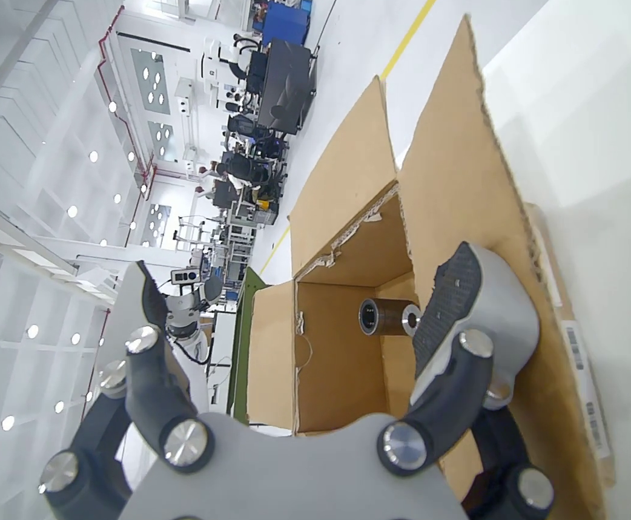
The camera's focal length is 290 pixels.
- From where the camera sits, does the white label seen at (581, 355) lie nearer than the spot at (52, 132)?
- Yep.
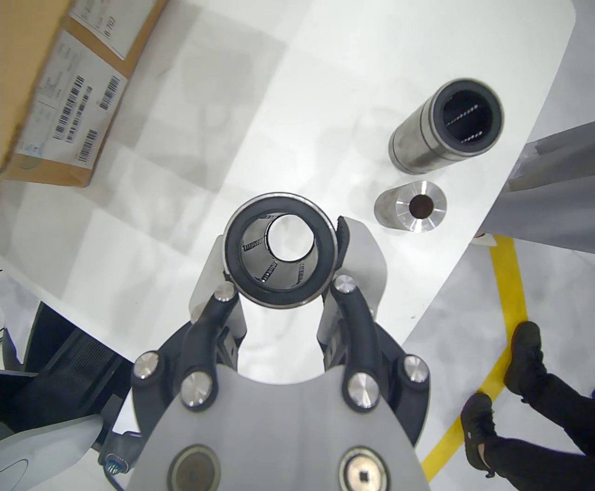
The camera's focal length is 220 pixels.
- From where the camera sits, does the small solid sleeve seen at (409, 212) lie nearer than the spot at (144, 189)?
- Yep.
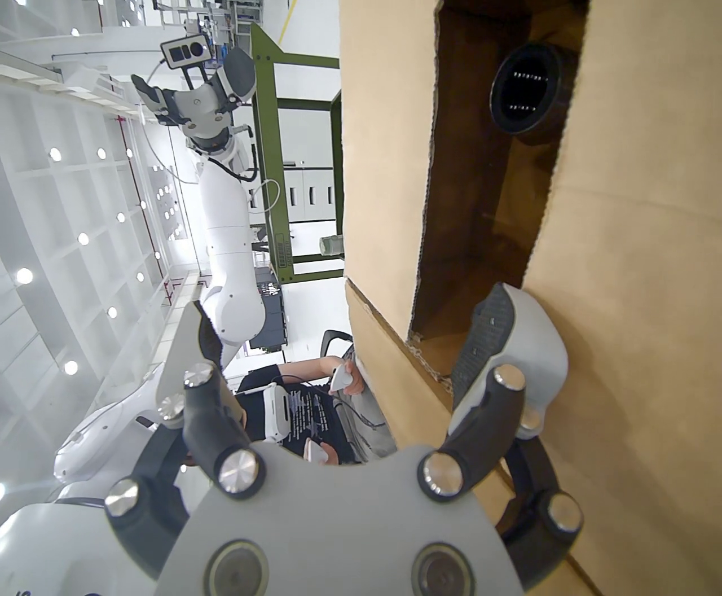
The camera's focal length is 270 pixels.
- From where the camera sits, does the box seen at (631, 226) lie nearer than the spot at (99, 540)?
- Yep.
